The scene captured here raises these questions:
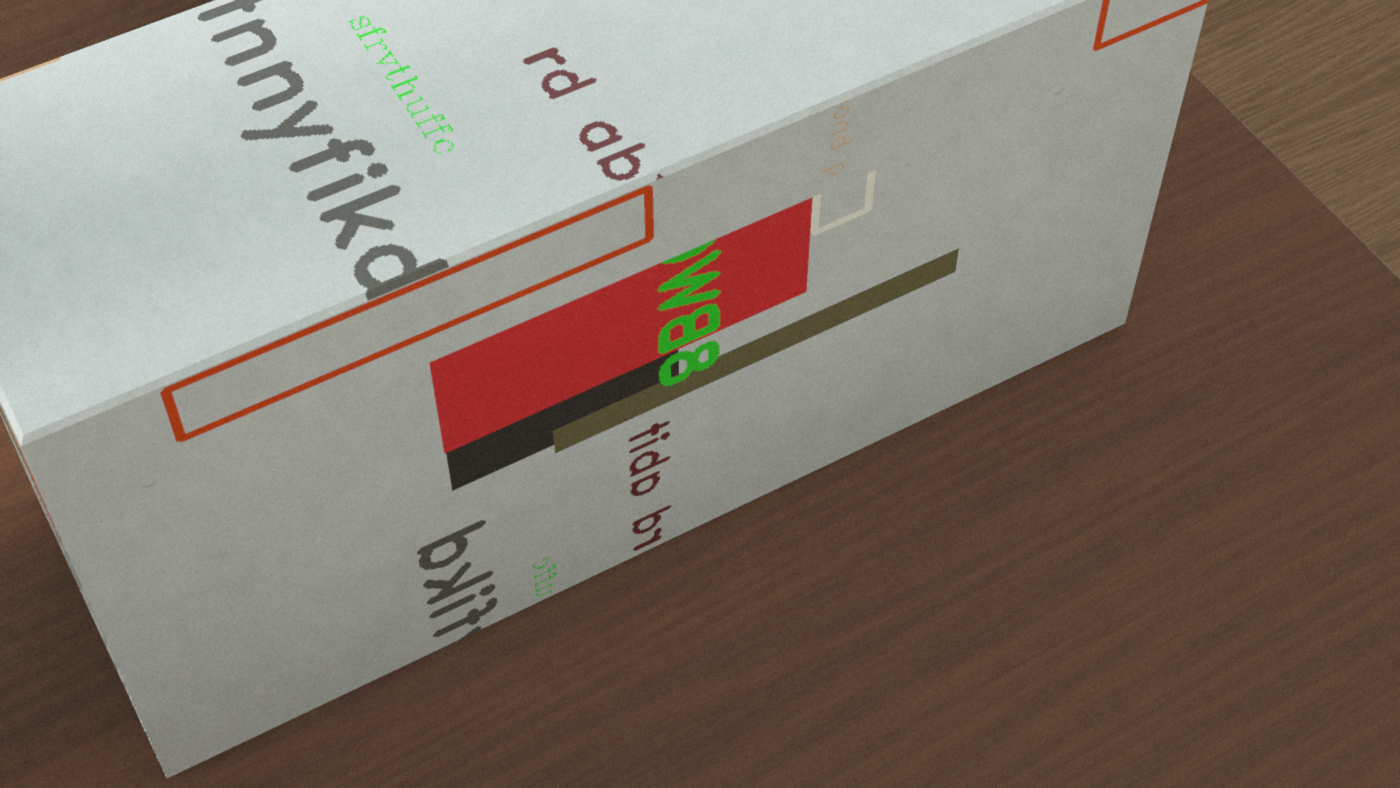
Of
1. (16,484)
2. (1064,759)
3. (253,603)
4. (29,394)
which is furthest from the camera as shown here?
(16,484)

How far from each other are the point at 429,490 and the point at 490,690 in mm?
45

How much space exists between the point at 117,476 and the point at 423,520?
5.4 cm

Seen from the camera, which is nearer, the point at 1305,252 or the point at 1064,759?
the point at 1064,759

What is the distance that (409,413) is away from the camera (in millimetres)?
294

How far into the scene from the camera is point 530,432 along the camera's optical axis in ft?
1.026

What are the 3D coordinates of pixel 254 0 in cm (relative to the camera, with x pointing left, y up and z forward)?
(6.2, 5.5, 30.3)

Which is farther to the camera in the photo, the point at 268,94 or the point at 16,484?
the point at 16,484

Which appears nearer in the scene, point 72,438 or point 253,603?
point 72,438

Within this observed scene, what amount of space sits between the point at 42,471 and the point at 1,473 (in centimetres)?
10.7

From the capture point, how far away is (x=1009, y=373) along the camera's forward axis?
37.5 centimetres

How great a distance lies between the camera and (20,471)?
0.365m

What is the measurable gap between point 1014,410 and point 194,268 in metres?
0.155

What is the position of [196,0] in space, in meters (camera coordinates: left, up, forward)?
(0.101, 0.079, 0.433)

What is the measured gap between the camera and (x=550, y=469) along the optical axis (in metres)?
0.322

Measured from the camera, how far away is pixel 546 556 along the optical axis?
0.340 meters

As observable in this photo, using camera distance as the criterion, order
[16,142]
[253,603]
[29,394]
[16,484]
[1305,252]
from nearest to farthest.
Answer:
1. [29,394]
2. [16,142]
3. [253,603]
4. [16,484]
5. [1305,252]

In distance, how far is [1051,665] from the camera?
343mm

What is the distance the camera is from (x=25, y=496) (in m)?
0.362

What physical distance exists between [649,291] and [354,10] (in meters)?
0.057

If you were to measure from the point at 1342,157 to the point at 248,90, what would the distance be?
1.182 meters

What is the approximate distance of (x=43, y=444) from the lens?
26.1cm

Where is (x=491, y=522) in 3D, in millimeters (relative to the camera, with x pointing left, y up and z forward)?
(31, -19, 325)
